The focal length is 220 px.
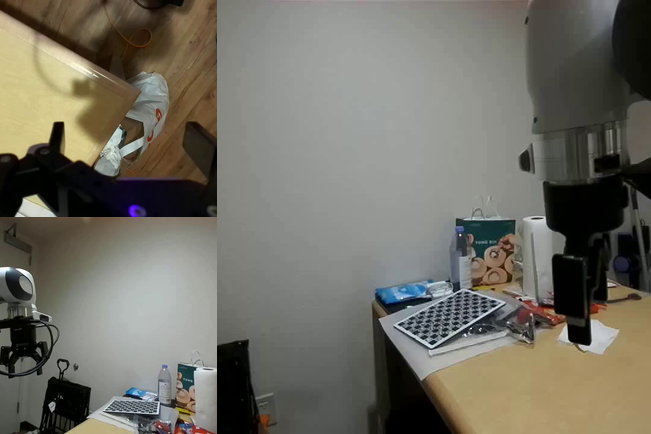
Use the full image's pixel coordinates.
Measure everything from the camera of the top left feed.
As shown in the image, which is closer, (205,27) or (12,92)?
(12,92)

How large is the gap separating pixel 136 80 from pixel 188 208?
111.8cm

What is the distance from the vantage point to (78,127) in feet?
1.578

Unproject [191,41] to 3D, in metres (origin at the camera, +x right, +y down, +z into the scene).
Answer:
(0.414, -0.337, 1.164)

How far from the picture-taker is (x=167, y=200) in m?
0.088

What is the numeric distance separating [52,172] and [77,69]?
36.6 cm

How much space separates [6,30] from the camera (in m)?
0.425

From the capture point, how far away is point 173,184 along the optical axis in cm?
9.7

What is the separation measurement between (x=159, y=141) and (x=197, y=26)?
2.120 feet

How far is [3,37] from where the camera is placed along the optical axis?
0.429m

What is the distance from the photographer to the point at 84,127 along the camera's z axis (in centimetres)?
48.1

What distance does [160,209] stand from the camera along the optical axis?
8.3 cm

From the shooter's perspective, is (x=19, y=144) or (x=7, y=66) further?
(x=19, y=144)

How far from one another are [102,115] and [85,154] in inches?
4.06

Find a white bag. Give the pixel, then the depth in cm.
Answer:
[153,87], 113.7 cm

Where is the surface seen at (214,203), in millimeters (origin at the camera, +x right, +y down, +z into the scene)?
(34, 31, 76)

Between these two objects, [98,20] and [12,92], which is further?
[98,20]

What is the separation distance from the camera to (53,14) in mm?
1135

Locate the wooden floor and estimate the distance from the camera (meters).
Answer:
(195,90), 1.245 meters
